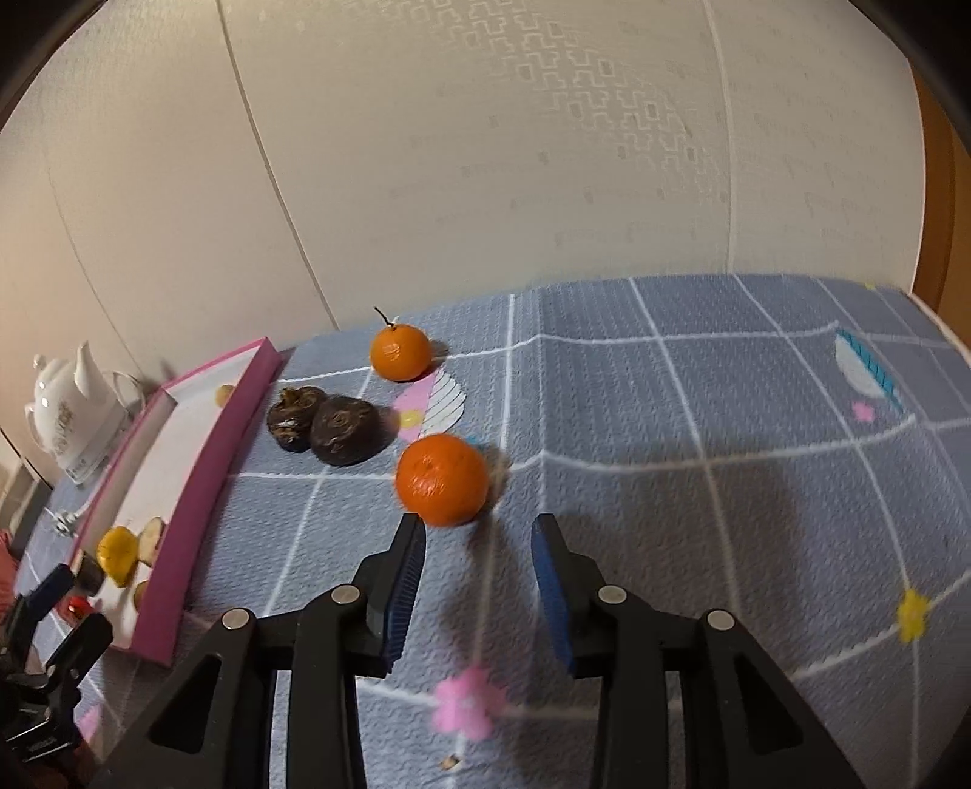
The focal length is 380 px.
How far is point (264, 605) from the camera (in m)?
0.14
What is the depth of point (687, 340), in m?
0.21
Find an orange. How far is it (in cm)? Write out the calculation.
Pixel: (443, 477)
Opposite edges: (403, 452), (481, 508)
Size in pixels = √((481 - 403)² + (508 - 452)²) = 96 px
Real size ≈ 3.9 cm
Distance = focal length · real size / size in pixels = 380 · 3.9 / 96 = 15.4 cm
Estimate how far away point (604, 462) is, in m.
0.17
